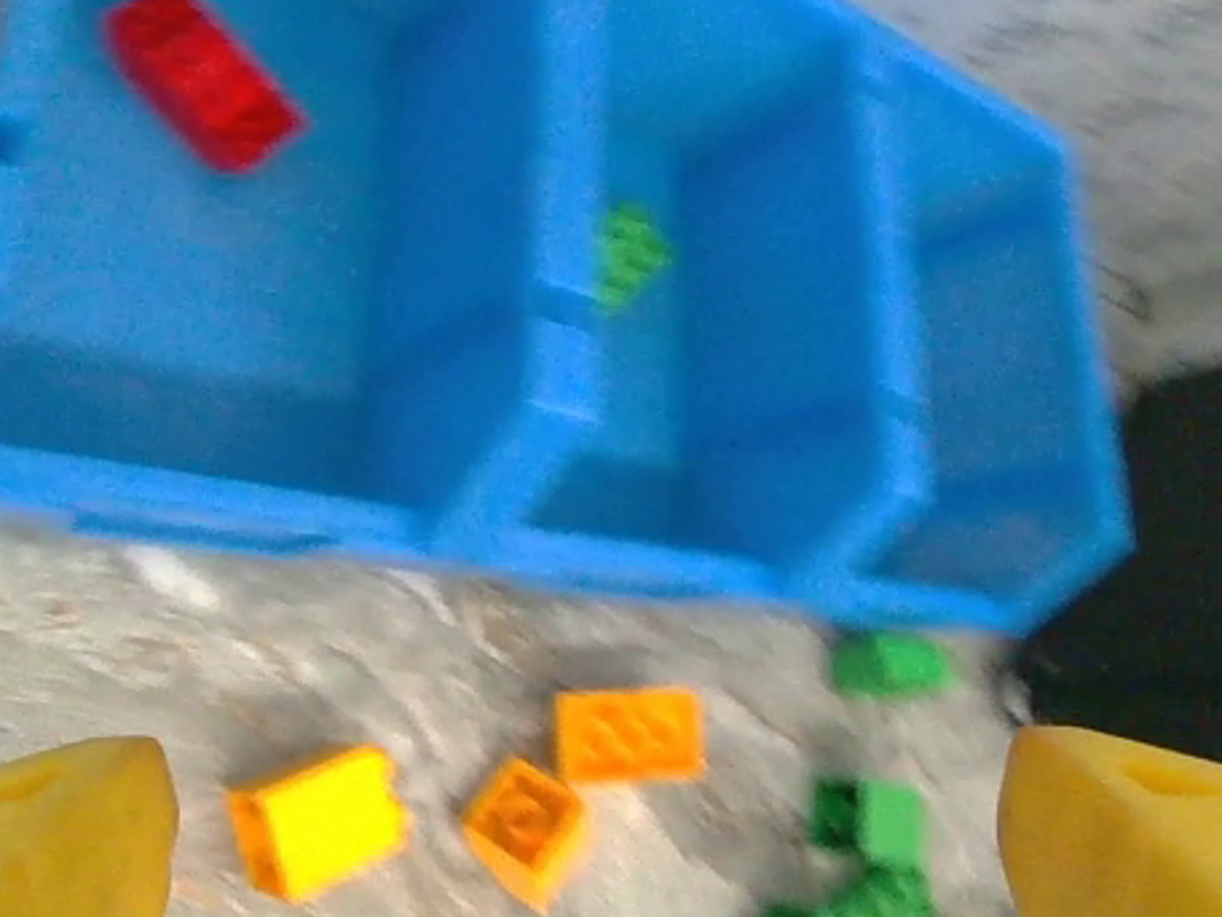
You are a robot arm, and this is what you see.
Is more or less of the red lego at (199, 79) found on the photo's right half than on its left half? less
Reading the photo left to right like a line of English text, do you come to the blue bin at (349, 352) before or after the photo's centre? before
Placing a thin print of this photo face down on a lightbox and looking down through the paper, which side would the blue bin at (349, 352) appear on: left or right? right
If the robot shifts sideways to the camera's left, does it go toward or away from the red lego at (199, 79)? toward
